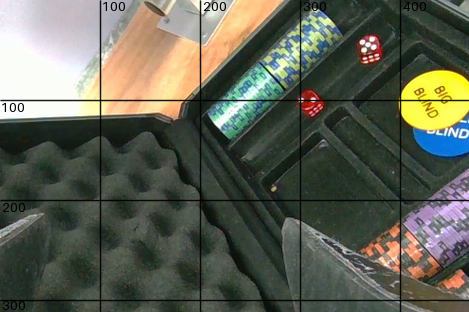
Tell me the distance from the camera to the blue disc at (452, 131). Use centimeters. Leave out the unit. 29.6
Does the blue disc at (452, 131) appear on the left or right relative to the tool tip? right
